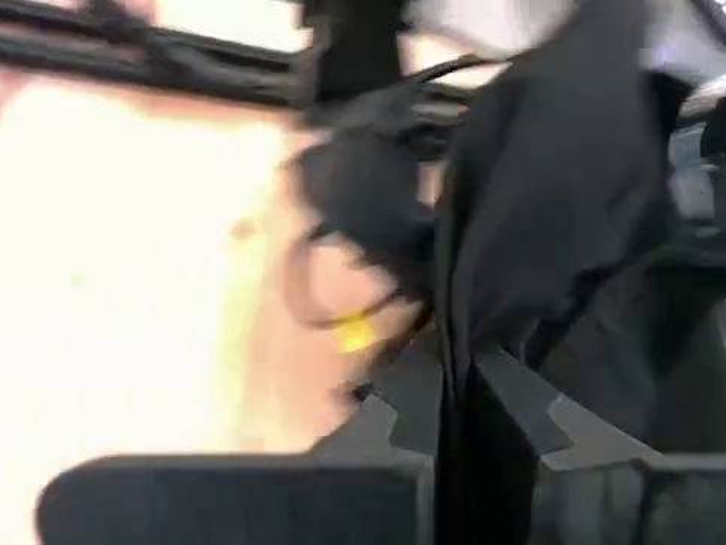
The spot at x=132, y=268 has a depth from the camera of 37.7 cm.
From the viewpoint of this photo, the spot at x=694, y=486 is 3.2 cm away.
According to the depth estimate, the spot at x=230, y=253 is 40.1 cm from the camera.
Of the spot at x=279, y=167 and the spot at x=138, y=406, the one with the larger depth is the spot at x=279, y=167.
